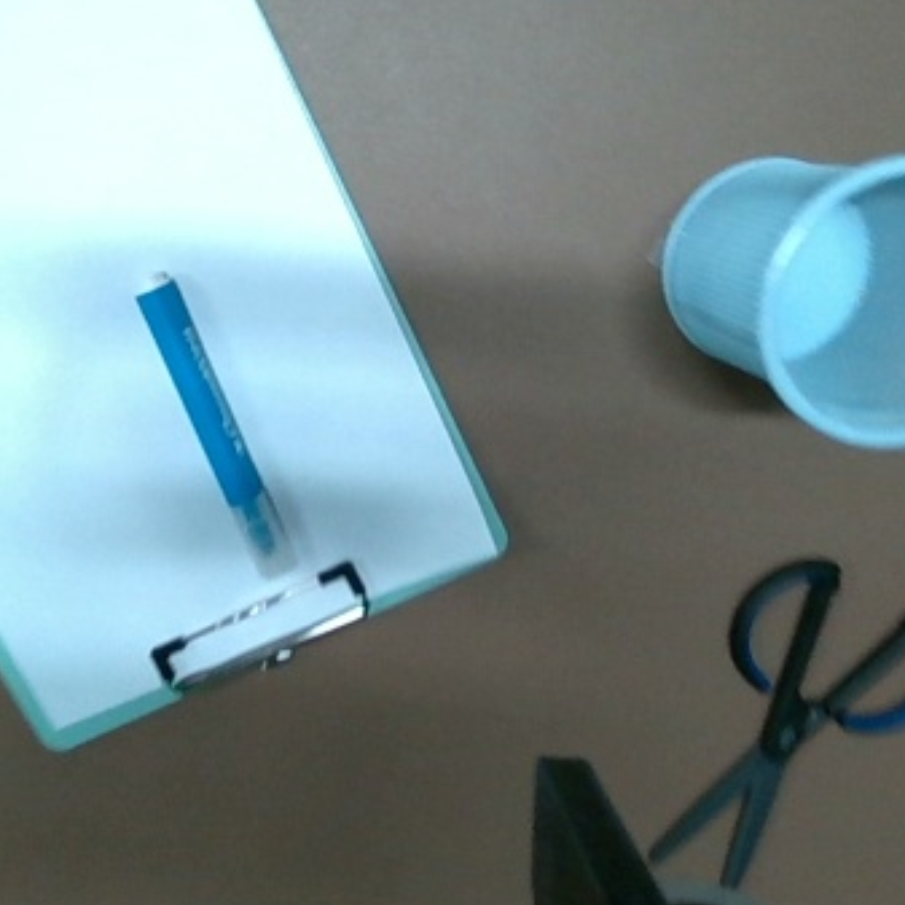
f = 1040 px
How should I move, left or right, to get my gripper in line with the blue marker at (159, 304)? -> Left.
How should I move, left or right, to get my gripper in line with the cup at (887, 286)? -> Right.
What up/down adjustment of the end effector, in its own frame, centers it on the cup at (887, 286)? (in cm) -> 7.8 cm up.
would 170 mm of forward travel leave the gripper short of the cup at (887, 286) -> Yes.
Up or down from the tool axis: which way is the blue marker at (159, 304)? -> Up.
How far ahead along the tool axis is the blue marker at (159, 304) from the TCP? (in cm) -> About 24.5 cm.
